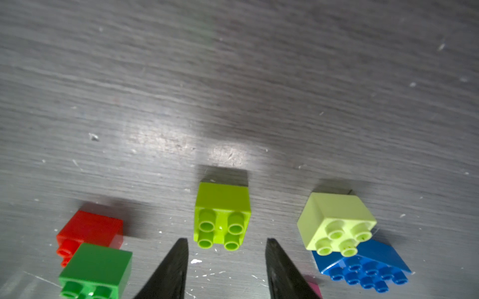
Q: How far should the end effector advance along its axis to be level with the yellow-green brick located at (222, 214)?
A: around 7 mm
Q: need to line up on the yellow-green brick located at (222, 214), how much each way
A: left: 6 mm / up: 16 mm
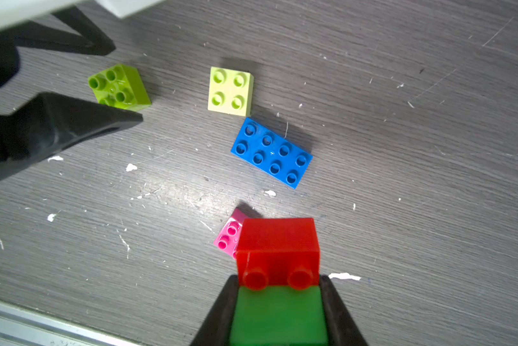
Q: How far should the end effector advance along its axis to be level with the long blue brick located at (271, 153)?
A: around 102 mm
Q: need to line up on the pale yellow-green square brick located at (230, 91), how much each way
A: left: 45 mm / up: 58 mm
